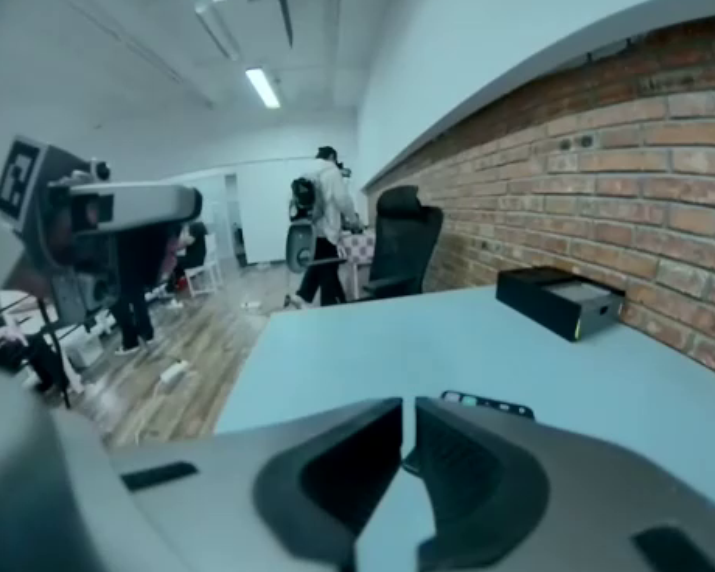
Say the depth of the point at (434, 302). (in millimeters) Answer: 582 mm or so.
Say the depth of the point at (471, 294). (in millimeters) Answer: 600 mm or so.
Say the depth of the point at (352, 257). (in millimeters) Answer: 2126 mm or so.
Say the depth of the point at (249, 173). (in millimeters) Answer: 4048 mm or so.
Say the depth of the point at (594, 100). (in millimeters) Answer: 284 mm or so.
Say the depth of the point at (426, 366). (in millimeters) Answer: 353 mm or so.
